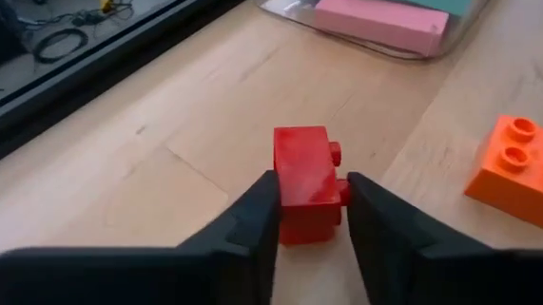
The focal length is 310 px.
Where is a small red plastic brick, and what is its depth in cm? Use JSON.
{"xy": [303, 181], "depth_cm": 10.1}
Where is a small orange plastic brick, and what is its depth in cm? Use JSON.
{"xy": [531, 168], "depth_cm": 11.1}
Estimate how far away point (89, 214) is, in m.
0.133
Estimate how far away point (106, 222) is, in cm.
13.0
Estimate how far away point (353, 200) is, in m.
0.095
